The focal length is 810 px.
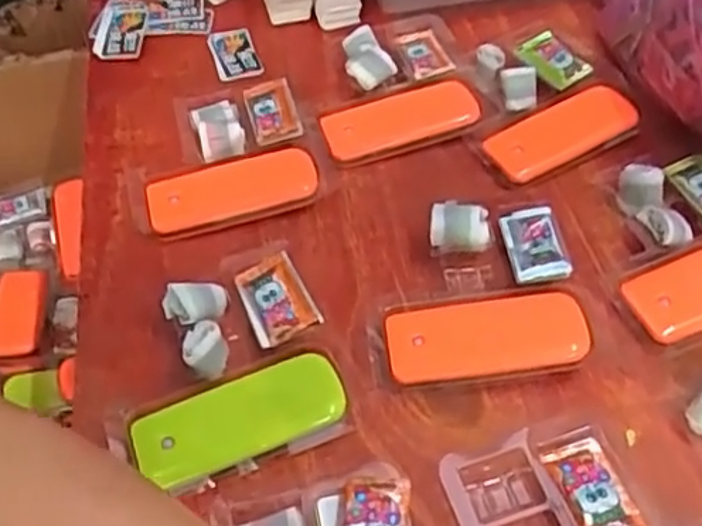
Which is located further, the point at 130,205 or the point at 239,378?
the point at 130,205

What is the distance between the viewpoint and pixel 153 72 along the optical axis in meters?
0.610

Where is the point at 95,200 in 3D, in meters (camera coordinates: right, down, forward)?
(-0.165, -0.041, 0.526)

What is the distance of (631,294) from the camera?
452 millimetres

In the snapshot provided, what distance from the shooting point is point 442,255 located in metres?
0.475

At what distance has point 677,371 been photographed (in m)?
0.423

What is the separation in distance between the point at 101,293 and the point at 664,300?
12.52 inches

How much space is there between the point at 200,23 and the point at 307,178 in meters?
0.215

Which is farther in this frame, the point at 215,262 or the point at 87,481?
the point at 215,262

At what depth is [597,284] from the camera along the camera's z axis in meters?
0.457

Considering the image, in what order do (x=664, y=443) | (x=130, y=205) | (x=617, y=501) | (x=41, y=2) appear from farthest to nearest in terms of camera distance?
(x=41, y=2), (x=130, y=205), (x=664, y=443), (x=617, y=501)

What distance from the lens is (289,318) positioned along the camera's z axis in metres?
0.435

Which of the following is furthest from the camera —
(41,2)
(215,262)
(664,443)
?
(41,2)

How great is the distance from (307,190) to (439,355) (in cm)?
13.7

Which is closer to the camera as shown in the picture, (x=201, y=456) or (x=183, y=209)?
(x=201, y=456)

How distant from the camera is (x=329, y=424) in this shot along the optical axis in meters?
0.403

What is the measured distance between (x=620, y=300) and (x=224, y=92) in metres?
0.291

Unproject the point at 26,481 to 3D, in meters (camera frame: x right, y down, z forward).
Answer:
(-0.106, 0.071, 0.266)

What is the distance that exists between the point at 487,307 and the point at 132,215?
230 mm

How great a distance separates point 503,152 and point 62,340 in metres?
0.410

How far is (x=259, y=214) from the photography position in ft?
1.641

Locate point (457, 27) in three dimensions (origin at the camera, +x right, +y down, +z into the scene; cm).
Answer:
(8.2, -18.2, 62.8)

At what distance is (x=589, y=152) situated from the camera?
0.527 meters
